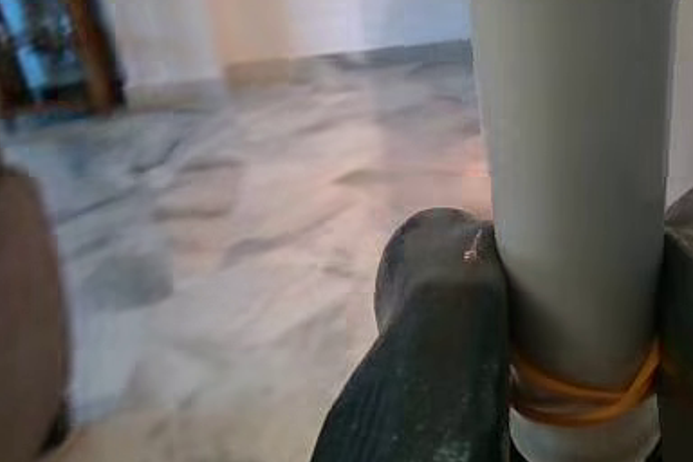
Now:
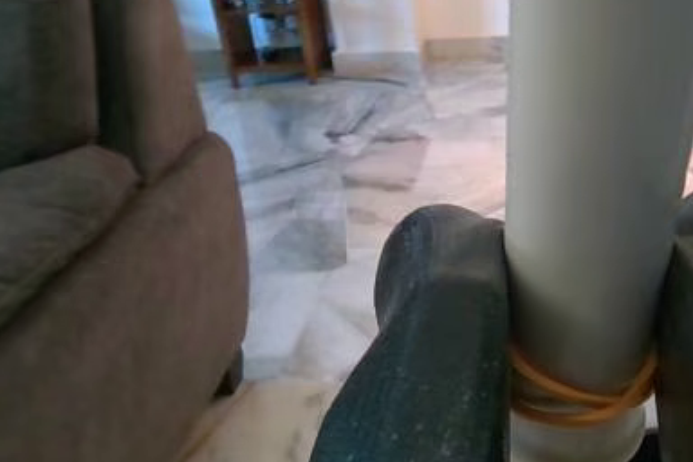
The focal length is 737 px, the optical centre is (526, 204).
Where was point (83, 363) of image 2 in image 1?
out of view
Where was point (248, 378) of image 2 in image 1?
[79, 420]
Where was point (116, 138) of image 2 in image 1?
out of view
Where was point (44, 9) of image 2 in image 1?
out of view
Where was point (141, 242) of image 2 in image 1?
out of view
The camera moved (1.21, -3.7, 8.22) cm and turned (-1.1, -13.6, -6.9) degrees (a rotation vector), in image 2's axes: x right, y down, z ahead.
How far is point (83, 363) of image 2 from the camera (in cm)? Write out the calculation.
In image 1: out of view, so can't triangulate
Depth ≈ 79.0 cm
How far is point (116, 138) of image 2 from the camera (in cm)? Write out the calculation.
In image 1: out of view, so can't triangulate
Depth ≈ 89.3 cm
